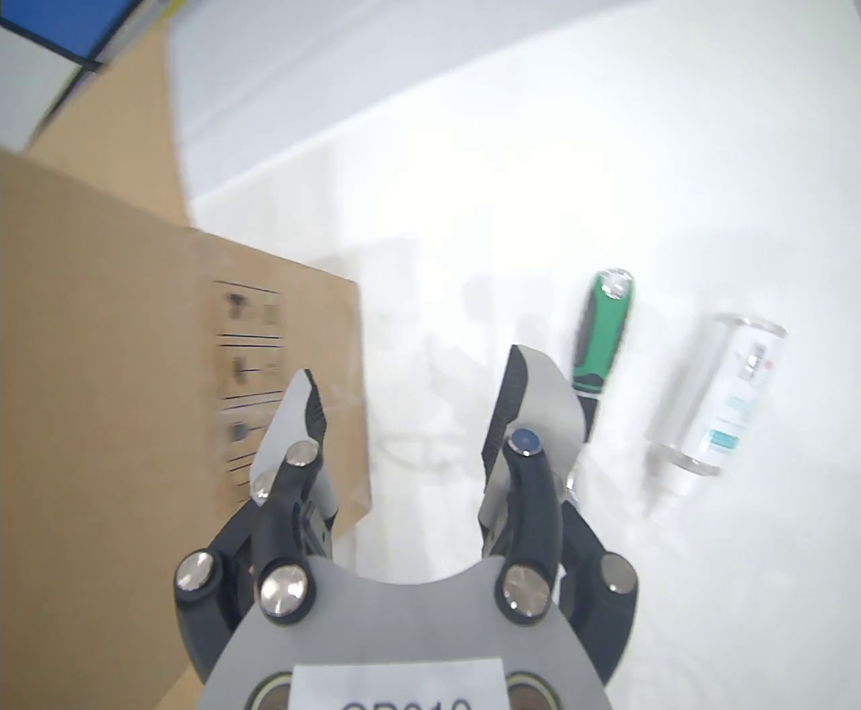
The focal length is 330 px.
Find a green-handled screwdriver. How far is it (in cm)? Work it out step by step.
Pixel: (605, 314)
Edges: (576, 347), (614, 357)
Size in the image = √((614 - 576)² + (357 - 347)²) = 39 px
True size ≈ 2.4 cm
Depth = focal length · true size / size in the image = 330 · 2.4 / 39 = 20.3 cm
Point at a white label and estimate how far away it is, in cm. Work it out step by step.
Pixel: (453, 684)
Edges: (291, 684), (506, 684)
Size in the image = 506 - 291 = 215 px
True size ≈ 3.5 cm
Depth = focal length · true size / size in the image = 330 · 3.5 / 215 = 5.4 cm
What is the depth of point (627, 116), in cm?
21.6
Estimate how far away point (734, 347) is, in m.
0.173
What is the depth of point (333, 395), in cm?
29.7
